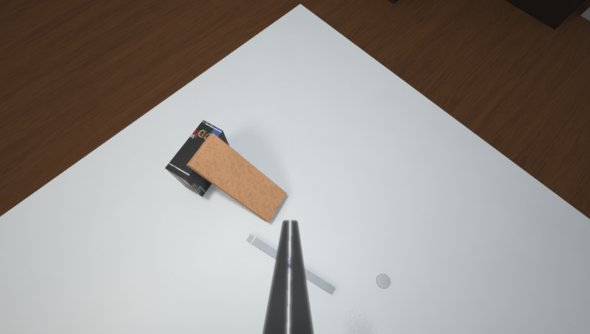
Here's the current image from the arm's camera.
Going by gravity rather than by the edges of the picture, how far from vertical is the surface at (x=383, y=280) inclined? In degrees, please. Around 90°
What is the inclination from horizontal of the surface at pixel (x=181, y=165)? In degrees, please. Around 0°
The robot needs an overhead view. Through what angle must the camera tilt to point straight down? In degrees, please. Around 21°
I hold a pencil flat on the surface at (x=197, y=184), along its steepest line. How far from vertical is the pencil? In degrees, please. Around 0°
